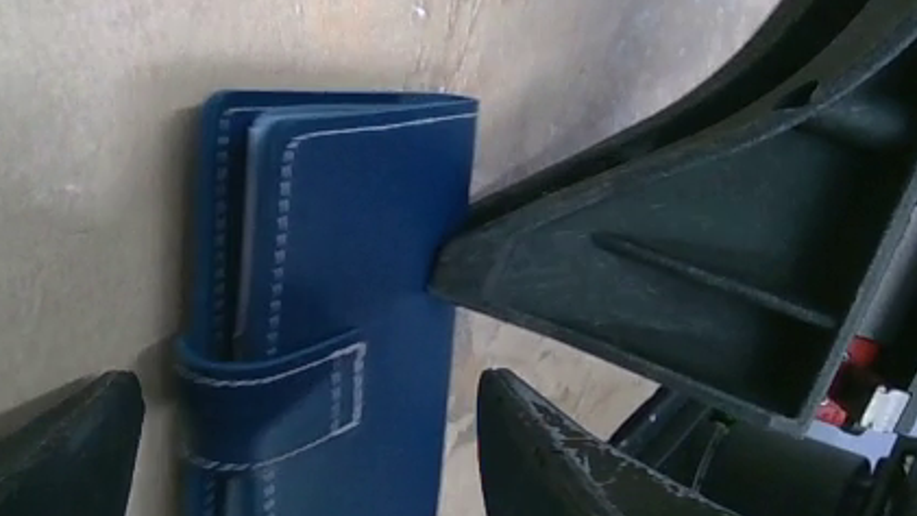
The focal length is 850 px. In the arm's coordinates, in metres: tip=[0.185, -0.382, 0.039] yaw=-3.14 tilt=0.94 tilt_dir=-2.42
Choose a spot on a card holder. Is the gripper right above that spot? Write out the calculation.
Card holder: pixel (334, 286)
Going straight down, the gripper lands at: (281, 378)
Gap right in the image ≈ 0.015 m
Gap up in the image ≈ 0.013 m
Image right, in the arm's axes = (cos(yaw), sin(yaw)) = (cos(-3.14), sin(-3.14)) = (-1.000, -0.002)
Image up, in the arm's axes = (-sin(yaw), cos(yaw)) = (0.002, -1.000)
Move = gap right * image right + gap up * image up = 0.015 * (-1.000, -0.002) + 0.013 * (0.002, -1.000) = (-0.015, -0.013) m
Target = tip + move = (0.185, -0.382) + (-0.015, -0.013) = (0.170, -0.395) m
Length of the move = sqrt((-0.015)^2 + (-0.013)^2) = 0.01985 m
Lined up (within 0.02 m)? 0.01985 < 0.02, so yes
